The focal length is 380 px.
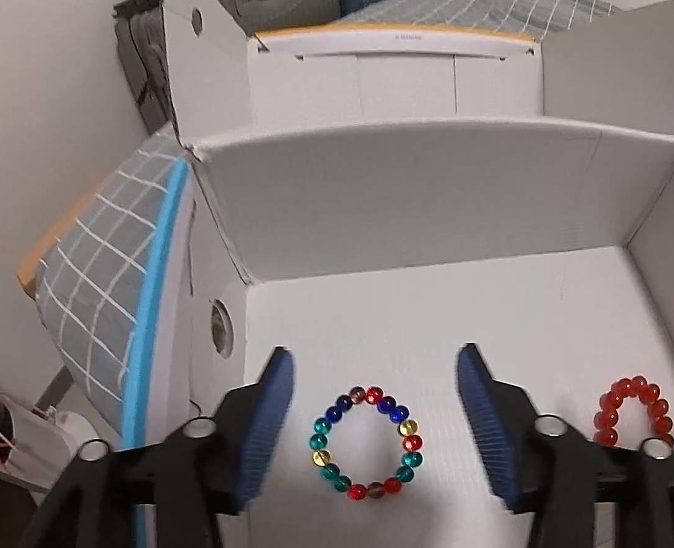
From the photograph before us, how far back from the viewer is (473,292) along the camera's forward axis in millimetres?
258

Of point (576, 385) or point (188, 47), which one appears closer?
point (188, 47)

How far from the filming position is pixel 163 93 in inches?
23.66

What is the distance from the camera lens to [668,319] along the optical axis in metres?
0.22

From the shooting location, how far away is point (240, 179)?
0.645 ft

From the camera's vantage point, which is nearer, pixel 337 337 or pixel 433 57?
pixel 337 337

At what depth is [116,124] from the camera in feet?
2.27

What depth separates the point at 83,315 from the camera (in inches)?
10.82

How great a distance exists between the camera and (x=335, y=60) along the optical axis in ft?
1.19

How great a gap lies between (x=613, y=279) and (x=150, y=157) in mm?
474

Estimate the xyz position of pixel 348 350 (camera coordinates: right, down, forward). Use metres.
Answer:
(0.007, 0.049, 0.241)

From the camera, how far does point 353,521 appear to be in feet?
0.59

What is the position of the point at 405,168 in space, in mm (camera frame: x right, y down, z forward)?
(37, -58, 200)

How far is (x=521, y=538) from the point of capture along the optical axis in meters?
0.16

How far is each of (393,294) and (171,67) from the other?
0.662 feet

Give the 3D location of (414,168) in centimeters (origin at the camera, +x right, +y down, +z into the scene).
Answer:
(4.2, -5.8, 20.1)

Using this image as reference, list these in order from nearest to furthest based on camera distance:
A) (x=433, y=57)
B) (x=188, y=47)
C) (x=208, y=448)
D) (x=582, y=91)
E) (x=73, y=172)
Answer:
(x=208, y=448), (x=188, y=47), (x=582, y=91), (x=433, y=57), (x=73, y=172)

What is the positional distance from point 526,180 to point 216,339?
0.21 meters

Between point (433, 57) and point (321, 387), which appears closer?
point (321, 387)

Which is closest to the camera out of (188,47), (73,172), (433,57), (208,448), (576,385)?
(208,448)

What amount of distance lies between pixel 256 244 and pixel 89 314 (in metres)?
0.17

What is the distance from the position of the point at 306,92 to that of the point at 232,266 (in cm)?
22.9

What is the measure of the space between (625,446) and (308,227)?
25.6cm
